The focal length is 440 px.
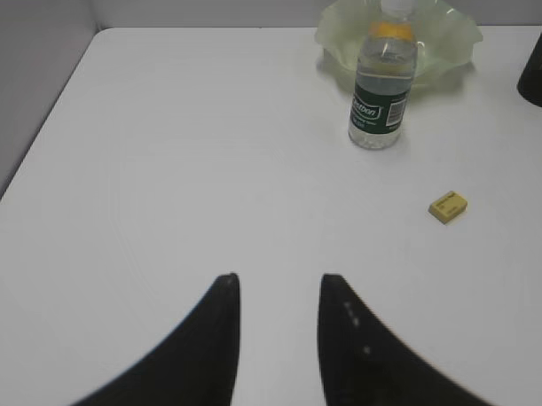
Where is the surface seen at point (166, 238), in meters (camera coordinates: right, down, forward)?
(-0.101, 0.035, 0.422)

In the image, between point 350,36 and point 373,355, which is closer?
point 373,355

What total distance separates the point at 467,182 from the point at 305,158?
0.174 m

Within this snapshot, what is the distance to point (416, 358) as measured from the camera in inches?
3.16

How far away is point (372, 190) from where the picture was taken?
18.13 inches

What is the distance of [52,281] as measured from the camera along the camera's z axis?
39.2 cm

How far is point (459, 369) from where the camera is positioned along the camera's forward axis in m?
0.340

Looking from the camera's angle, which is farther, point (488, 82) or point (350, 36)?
point (350, 36)

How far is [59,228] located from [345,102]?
0.363 metres

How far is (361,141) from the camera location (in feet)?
1.627

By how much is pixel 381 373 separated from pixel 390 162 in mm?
435

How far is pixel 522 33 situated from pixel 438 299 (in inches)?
20.00

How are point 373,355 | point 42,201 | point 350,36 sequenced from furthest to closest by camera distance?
1. point 350,36
2. point 42,201
3. point 373,355

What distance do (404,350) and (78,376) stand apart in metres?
0.326

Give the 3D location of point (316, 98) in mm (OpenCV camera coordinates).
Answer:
(59, -136, 566)

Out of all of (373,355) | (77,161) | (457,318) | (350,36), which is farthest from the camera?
(350,36)

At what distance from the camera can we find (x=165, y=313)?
372 millimetres

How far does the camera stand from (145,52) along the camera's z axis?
642 mm

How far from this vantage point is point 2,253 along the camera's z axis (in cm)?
41.2

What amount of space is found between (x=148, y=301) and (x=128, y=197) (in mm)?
127

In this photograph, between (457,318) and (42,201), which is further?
(42,201)

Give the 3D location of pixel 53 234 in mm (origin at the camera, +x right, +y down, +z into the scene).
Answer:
(-211, 30, 427)

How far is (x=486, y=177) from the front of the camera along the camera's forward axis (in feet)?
1.543
